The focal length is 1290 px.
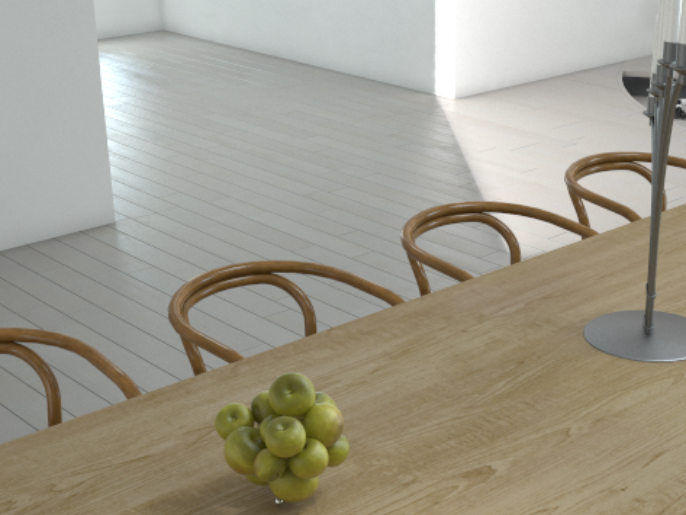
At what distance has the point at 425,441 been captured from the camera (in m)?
2.23

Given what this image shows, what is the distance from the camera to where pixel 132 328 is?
4.78m

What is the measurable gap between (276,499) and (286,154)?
5011 millimetres

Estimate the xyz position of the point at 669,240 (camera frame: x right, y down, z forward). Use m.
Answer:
(0.82, -0.04, 3.18)

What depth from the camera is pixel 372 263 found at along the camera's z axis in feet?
17.6

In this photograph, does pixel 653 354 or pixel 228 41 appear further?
pixel 228 41

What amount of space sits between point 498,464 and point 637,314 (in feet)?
2.34

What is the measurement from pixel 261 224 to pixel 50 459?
12.1ft

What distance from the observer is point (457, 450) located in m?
2.20

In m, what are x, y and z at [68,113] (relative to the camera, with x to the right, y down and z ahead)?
(-1.18, -0.62, 5.67)

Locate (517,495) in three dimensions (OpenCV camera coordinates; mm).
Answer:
(281, 384, 2050)

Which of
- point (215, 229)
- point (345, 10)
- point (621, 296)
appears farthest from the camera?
point (345, 10)

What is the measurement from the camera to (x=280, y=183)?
21.2 ft

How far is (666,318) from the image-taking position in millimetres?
2681

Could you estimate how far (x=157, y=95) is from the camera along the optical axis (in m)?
8.35

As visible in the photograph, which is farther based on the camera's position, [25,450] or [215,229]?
[215,229]

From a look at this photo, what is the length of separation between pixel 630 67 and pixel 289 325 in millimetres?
4920

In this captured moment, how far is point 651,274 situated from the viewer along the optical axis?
255cm

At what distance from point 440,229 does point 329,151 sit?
1.43 m

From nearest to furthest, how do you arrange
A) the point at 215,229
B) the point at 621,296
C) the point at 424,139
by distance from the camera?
the point at 621,296
the point at 215,229
the point at 424,139

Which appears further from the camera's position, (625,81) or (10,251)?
(625,81)

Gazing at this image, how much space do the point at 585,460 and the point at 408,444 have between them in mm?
306

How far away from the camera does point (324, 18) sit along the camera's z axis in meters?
8.90
